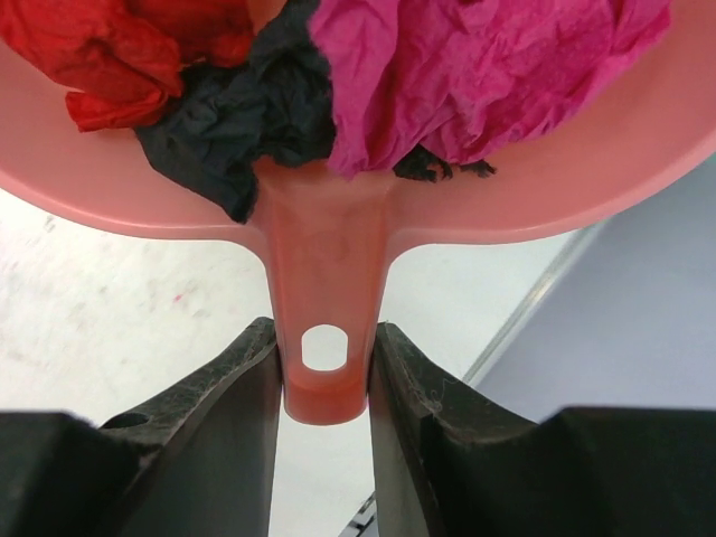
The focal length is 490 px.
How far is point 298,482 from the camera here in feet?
1.486

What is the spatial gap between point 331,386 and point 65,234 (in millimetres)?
290

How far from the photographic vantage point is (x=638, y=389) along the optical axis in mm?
375

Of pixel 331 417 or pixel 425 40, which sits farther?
pixel 331 417

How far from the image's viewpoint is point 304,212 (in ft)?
0.334

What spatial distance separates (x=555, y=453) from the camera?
33mm

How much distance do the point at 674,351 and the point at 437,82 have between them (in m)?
0.374

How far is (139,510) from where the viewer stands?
0.042 m

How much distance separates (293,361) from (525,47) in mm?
85

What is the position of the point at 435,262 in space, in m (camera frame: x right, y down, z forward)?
(0.064, -0.005, 0.411)

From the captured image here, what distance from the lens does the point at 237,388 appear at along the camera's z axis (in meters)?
0.089

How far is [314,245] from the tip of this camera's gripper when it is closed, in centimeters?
4.8

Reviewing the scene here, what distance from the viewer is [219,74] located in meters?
0.085

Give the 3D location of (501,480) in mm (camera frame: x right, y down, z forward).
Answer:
(12, 17, 40)

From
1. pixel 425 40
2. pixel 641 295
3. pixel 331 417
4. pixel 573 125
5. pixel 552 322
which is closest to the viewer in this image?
pixel 425 40

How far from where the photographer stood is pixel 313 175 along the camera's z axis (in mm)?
98

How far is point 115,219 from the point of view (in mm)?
91

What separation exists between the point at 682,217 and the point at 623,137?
388 mm

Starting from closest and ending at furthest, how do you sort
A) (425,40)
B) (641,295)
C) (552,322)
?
(425,40) < (641,295) < (552,322)

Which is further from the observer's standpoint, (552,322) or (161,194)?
(552,322)

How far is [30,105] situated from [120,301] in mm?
295

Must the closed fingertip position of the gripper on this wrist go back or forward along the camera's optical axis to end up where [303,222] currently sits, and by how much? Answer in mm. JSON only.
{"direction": "back", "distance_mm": 46}

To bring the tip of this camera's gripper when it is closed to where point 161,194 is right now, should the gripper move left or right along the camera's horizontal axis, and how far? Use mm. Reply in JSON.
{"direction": "left", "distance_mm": 29}

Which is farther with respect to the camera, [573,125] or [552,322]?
[552,322]

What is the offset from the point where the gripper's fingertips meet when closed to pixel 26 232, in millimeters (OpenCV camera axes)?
(-219, -43, 173)

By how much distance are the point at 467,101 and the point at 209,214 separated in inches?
2.07

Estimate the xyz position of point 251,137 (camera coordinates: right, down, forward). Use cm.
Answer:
(-1.9, -2.3, 8.3)
